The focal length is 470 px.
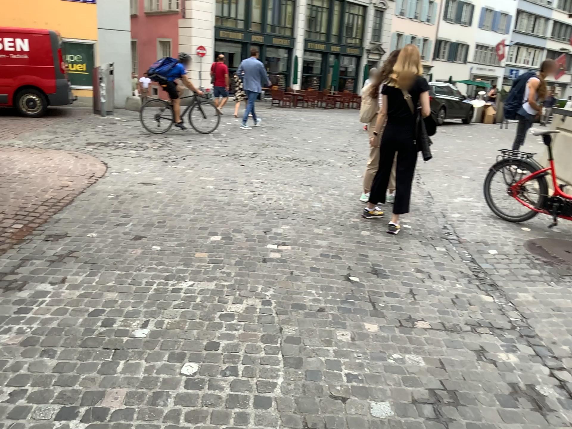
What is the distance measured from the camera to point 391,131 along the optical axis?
4391mm

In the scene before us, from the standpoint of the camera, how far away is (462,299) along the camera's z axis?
3.27 meters

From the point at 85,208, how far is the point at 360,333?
10.4 feet

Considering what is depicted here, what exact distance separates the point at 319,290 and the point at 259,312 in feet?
1.76

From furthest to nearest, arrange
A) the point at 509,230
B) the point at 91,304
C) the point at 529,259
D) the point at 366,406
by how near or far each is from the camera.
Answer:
the point at 509,230 > the point at 529,259 > the point at 91,304 > the point at 366,406

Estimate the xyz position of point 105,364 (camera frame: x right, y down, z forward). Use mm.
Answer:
(-856, 726, 2305)

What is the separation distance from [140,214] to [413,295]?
8.67 feet

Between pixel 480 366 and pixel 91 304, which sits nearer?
pixel 480 366

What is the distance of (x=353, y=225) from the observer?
4590 millimetres

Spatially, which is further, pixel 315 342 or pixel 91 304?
pixel 91 304

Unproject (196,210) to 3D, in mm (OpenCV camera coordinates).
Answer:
(-851, -47, 4770)

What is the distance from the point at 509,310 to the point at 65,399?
2697mm

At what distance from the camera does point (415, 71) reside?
4.24 metres

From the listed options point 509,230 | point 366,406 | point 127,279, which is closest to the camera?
point 366,406

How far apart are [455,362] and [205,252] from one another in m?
2.00

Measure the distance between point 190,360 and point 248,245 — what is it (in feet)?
5.34

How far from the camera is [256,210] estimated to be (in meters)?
4.86

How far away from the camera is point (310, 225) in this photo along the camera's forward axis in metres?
4.50

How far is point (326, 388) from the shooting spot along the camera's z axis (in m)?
2.23

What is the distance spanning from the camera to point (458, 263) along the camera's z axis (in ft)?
12.7

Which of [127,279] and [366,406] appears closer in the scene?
[366,406]

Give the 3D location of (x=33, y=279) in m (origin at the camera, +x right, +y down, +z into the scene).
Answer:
(-1.65, 0.43, 3.15)

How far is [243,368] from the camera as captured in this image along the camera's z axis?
2.33 metres
